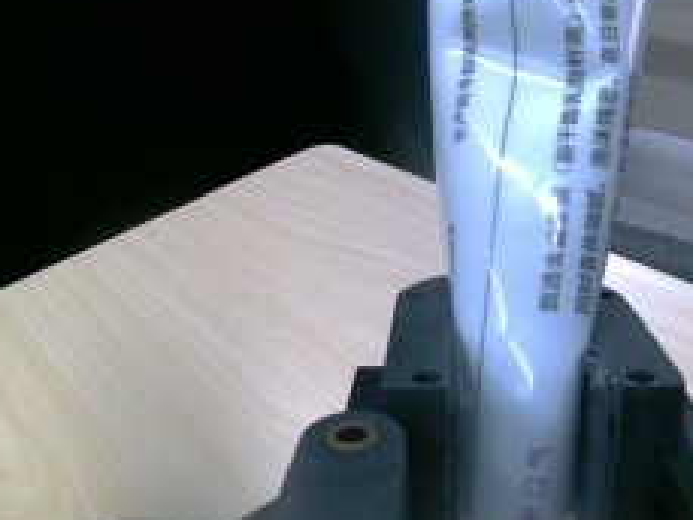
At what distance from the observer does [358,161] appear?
615 mm

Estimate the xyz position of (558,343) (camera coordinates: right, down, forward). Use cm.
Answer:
(2.5, 1.0, 7.6)

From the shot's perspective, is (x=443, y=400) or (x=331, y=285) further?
(x=331, y=285)

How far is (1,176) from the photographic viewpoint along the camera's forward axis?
74.3 cm

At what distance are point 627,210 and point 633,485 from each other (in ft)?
6.082

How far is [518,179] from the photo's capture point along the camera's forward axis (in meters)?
0.075

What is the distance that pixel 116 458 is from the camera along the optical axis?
363 millimetres

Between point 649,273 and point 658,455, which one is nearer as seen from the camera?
point 658,455

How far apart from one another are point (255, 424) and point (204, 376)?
0.058 meters

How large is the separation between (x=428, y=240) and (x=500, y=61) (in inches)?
16.22

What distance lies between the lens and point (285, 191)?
58.9cm

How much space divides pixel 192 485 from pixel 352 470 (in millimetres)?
296

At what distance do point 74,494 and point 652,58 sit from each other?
145.2 cm

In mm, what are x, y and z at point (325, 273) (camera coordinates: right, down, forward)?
(-13, 10, 474)

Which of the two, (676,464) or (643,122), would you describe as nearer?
(676,464)

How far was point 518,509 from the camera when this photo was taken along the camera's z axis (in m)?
0.080

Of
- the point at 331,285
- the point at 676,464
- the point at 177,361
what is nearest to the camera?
the point at 676,464

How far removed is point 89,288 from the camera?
51.4 cm

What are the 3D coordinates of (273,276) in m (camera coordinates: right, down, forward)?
(-0.050, 0.012, 0.481)

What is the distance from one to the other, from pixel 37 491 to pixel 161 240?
24.2 centimetres

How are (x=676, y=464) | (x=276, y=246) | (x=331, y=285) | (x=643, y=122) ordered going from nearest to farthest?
(x=676, y=464) → (x=331, y=285) → (x=276, y=246) → (x=643, y=122)

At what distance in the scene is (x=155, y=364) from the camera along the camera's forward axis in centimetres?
42.4

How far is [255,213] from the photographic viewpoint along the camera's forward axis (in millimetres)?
567
